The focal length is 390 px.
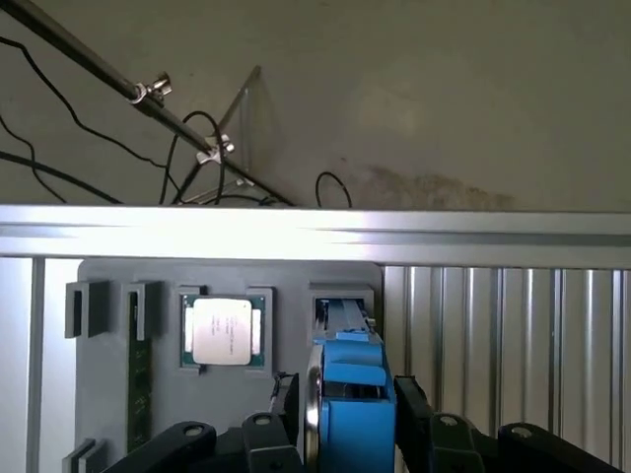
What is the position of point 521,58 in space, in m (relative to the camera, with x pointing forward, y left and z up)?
(1.100, -0.591, 0.523)

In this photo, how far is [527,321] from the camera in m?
0.261

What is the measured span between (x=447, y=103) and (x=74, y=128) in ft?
3.601

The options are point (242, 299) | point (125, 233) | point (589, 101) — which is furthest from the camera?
point (589, 101)

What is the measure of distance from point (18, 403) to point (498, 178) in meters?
1.135

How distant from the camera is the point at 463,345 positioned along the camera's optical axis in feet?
0.860

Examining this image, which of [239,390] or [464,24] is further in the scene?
[464,24]

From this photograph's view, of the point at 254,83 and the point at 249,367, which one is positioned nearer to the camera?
the point at 249,367

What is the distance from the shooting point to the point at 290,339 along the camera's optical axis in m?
0.258

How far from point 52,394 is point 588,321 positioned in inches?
14.66

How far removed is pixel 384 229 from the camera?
0.265 metres

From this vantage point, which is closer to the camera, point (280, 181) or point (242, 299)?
point (242, 299)

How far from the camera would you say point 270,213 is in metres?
0.266

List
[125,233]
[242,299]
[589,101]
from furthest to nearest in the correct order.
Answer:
[589,101] > [125,233] > [242,299]

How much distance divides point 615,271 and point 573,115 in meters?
1.053

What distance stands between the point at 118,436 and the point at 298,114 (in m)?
0.989

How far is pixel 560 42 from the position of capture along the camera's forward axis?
3.601 ft

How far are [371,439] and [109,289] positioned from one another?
0.222m

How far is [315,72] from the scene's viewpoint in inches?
43.90

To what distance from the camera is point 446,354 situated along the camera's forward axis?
0.860ft

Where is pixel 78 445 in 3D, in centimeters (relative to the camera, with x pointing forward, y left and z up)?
(26.0, 16.0, -13.9)

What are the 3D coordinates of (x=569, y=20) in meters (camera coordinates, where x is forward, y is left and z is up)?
(1.099, -0.729, 0.633)

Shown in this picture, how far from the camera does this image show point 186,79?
1.129 metres
